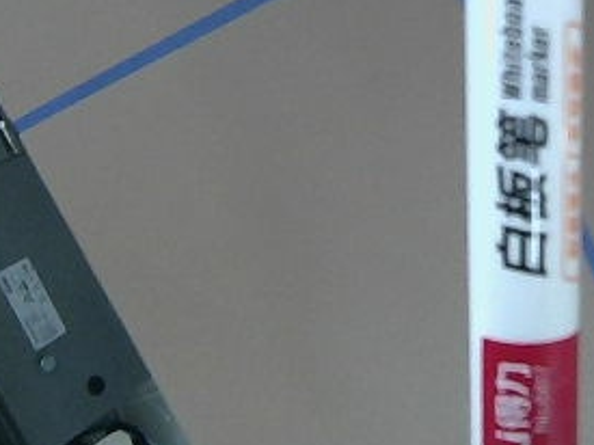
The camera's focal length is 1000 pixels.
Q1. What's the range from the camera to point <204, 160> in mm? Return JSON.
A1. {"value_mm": 677}

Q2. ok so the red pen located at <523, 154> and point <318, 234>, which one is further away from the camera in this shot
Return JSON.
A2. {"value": "point <318, 234>"}

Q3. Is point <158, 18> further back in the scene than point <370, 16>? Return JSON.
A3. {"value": true}

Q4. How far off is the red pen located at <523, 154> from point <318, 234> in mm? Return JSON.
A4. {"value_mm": 526}

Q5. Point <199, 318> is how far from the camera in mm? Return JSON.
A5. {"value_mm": 749}

